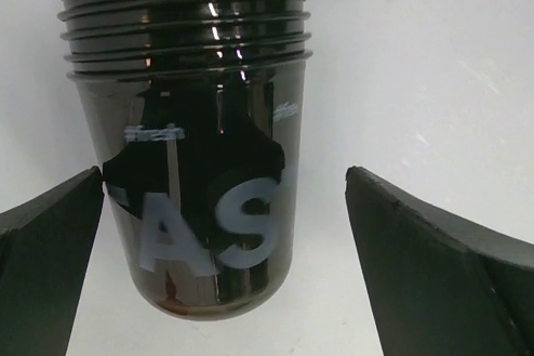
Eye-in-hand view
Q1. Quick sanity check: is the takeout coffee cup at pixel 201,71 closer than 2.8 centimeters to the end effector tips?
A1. no

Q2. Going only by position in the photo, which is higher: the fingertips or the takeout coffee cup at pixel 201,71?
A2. the takeout coffee cup at pixel 201,71

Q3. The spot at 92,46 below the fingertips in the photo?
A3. no

